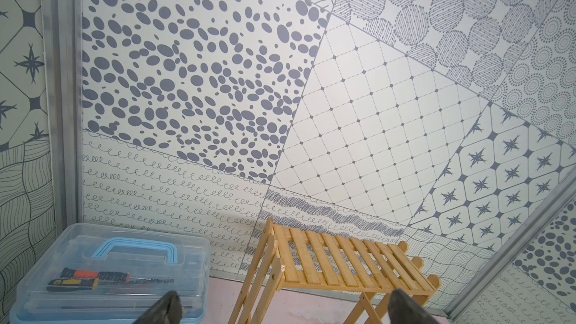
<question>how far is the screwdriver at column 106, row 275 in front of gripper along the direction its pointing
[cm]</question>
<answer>20 cm</answer>
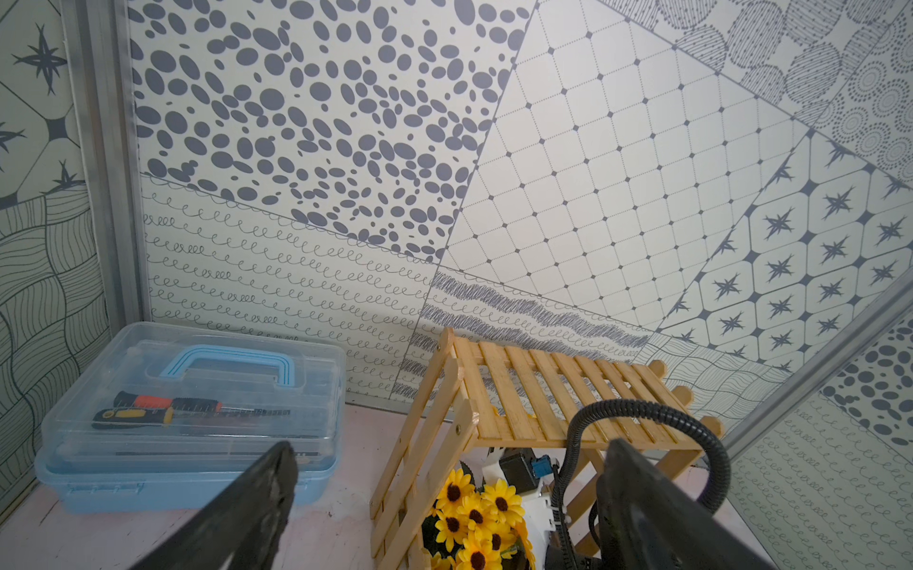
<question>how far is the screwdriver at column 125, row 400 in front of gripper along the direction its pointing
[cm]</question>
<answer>18 cm</answer>
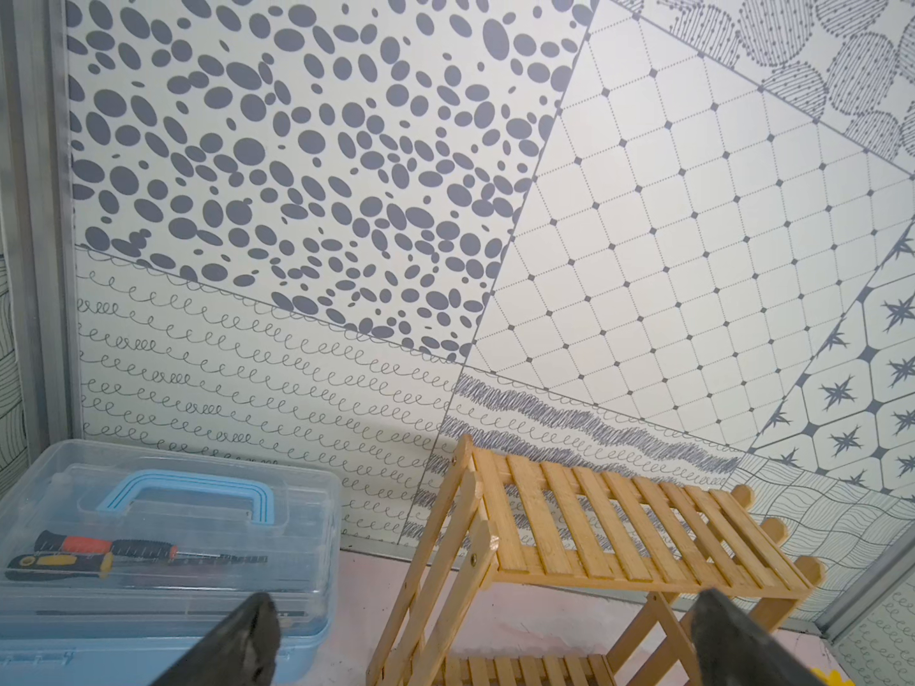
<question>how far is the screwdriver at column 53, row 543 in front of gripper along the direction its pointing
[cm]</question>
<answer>18 cm</answer>
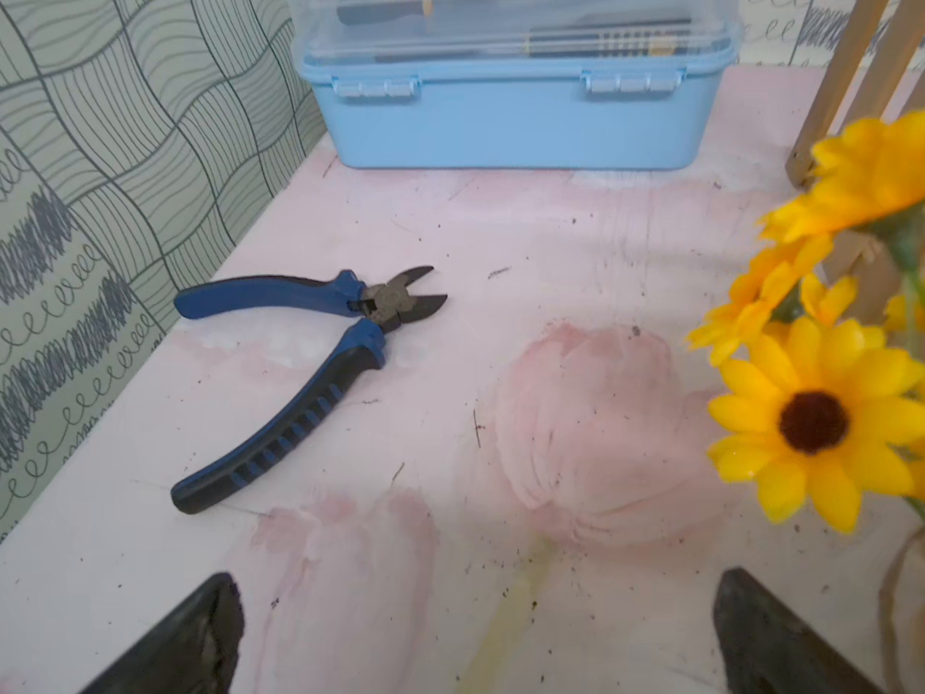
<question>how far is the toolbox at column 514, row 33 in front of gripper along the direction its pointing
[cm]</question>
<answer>26 cm</answer>
